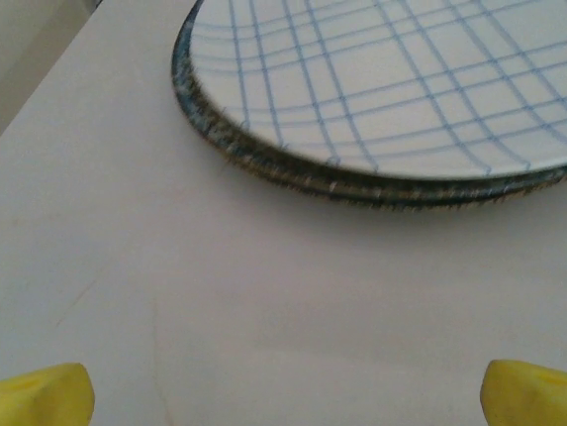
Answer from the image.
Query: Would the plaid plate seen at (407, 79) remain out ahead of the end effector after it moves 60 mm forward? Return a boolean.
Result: true
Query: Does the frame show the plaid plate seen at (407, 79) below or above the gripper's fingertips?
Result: In the frame, the plaid plate seen at (407, 79) is above the gripper's fingertips.
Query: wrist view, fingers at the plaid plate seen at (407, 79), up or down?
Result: Needs to go up.
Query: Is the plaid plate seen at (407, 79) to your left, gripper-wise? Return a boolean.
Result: false
